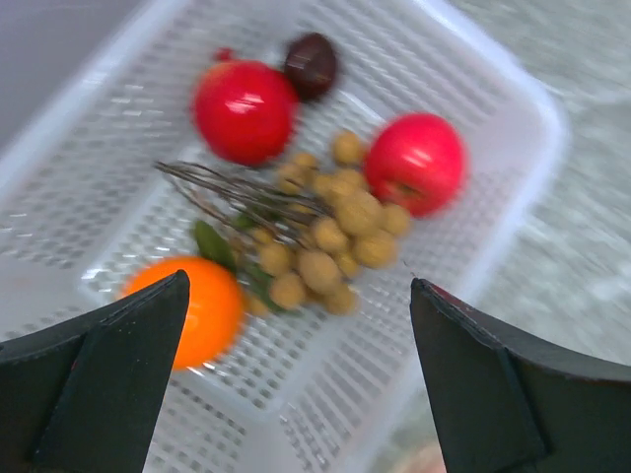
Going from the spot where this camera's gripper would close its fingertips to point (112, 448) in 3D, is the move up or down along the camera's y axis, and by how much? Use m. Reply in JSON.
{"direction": "down", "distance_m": 0.035}

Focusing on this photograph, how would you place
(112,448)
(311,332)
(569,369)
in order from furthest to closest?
(311,332) > (112,448) > (569,369)

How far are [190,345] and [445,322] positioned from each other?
187 mm

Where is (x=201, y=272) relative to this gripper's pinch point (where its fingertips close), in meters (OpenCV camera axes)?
(-0.070, 0.005, 0.112)

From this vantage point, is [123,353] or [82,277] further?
[82,277]

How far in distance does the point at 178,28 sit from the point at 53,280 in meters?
0.196

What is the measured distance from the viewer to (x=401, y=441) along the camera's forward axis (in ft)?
1.069

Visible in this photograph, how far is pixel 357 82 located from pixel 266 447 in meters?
0.300

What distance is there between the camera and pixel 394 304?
28.0cm

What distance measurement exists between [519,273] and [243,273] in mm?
253

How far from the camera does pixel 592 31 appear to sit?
39.7 centimetres

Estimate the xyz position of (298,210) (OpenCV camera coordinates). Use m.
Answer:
(-0.011, -0.020, 0.276)

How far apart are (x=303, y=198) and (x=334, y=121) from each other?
10.3 centimetres

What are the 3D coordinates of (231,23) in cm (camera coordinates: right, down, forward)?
(-6.0, -15.6, 27.7)

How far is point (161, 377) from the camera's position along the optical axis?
0.406 ft

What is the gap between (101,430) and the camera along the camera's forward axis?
8.9 cm

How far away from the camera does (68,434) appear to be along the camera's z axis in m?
0.078

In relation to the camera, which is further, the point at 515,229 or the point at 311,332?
the point at 311,332

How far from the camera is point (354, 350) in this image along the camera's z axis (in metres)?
0.280

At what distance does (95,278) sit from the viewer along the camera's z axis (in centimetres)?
30.1

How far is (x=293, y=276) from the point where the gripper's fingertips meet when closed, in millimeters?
107

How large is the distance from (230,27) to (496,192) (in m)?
0.225

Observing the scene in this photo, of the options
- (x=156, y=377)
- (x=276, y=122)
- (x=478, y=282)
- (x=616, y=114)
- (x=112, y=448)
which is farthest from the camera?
(x=616, y=114)

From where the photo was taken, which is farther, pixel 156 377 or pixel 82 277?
pixel 82 277

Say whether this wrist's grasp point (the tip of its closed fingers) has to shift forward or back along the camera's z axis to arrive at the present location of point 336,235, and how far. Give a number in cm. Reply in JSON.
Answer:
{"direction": "forward", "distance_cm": 10.0}

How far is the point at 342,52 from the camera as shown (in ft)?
1.037

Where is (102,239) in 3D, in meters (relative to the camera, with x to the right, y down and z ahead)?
(-0.165, 0.001, 0.298)
